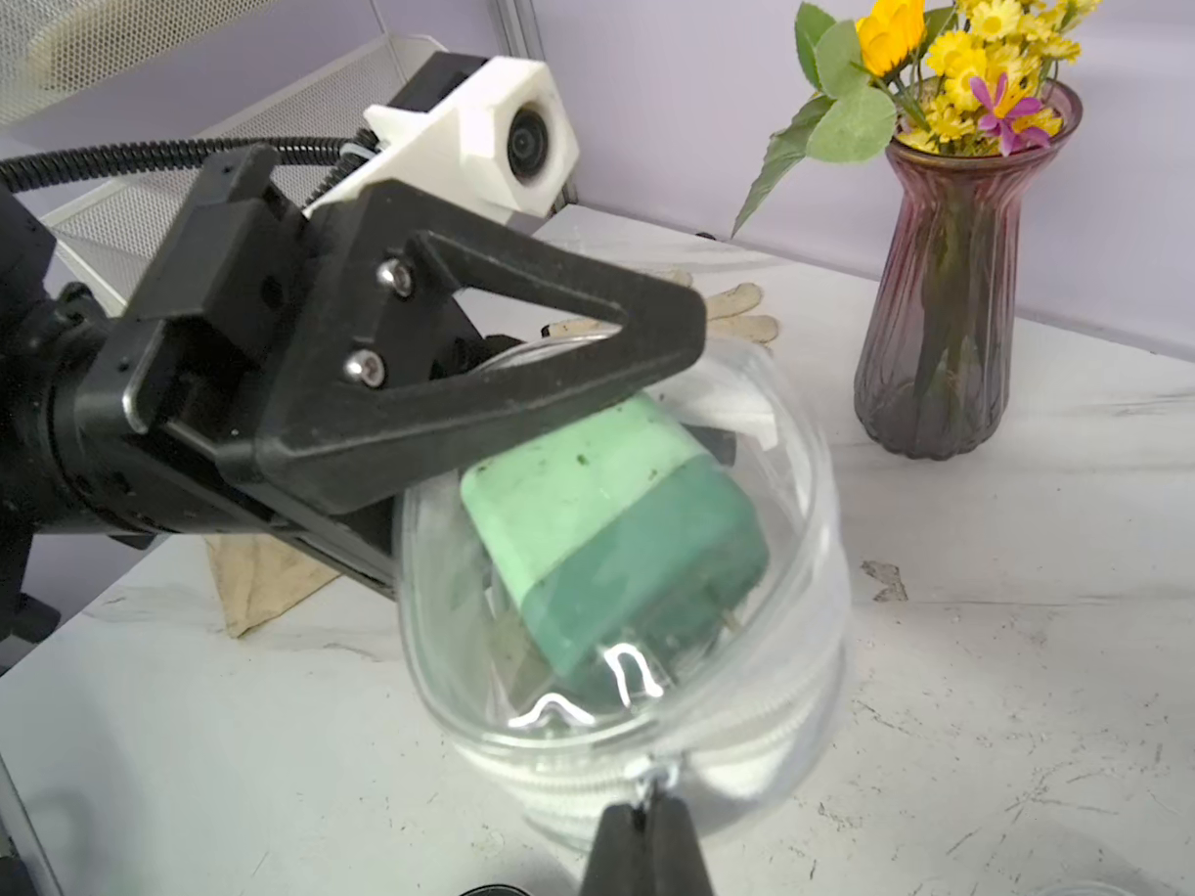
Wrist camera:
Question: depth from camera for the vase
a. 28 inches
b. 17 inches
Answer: b.

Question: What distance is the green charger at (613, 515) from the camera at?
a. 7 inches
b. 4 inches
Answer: b.

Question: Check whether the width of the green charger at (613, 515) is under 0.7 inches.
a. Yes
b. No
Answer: b.

